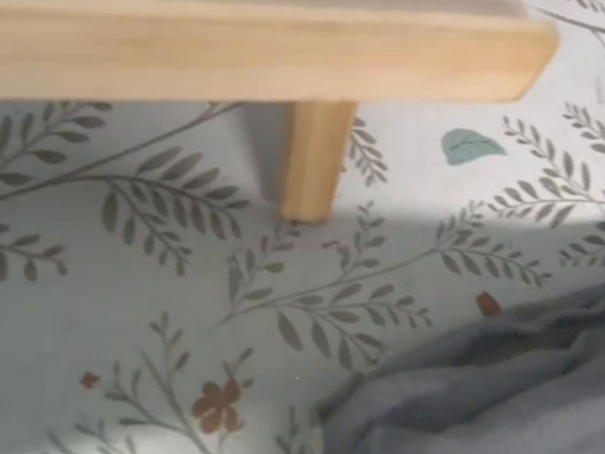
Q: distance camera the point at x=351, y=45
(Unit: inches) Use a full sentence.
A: Relative to the camera, the point at x=351, y=45 sits at a depth of 3.3 inches.
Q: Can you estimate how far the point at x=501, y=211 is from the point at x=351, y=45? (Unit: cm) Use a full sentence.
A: From the point at x=351, y=45 to the point at x=501, y=211 it is 11.7 centimeters.
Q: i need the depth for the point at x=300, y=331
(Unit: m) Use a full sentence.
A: In this image, the depth of the point at x=300, y=331 is roughly 0.165 meters.
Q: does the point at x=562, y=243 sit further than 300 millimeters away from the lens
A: nope
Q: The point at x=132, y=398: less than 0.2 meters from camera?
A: yep
